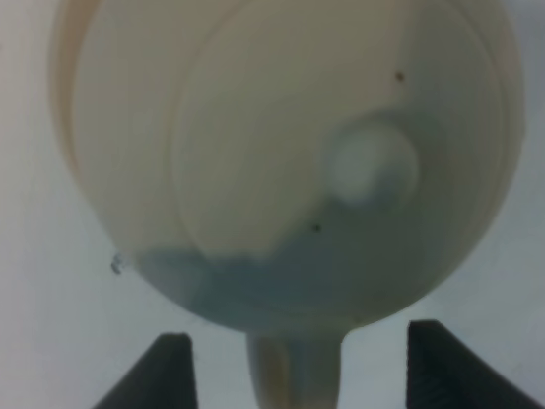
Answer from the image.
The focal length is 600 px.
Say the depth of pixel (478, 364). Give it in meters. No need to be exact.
Around 0.10 m.

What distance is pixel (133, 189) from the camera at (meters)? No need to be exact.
0.15 m, roughly.

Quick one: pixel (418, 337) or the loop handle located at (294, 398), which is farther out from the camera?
Probably the loop handle located at (294, 398).

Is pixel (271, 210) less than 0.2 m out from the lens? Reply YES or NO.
YES

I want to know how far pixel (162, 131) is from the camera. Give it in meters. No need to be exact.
Its depth is about 0.14 m.

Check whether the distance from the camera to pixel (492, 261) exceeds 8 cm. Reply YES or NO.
YES

